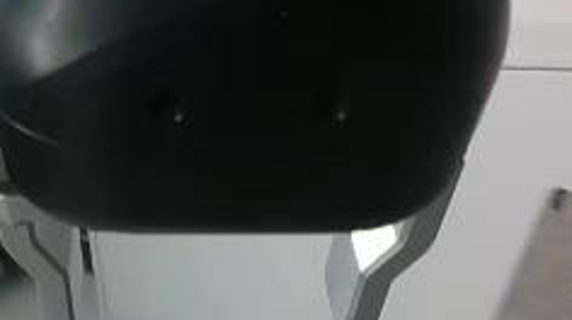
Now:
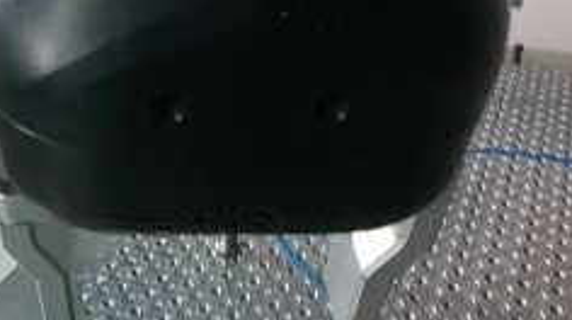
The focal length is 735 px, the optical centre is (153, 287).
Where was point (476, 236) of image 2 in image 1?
out of view
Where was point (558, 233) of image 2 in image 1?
out of view
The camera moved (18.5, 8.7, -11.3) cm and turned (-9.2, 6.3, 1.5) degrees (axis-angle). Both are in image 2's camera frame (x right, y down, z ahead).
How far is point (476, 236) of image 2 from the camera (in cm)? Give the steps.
Match in image 1: out of view, so can't triangulate
Estimated depth ≈ 52.1 cm
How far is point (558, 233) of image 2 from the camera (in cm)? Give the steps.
Match in image 1: out of view, so can't triangulate
Estimated depth ≈ 51.8 cm
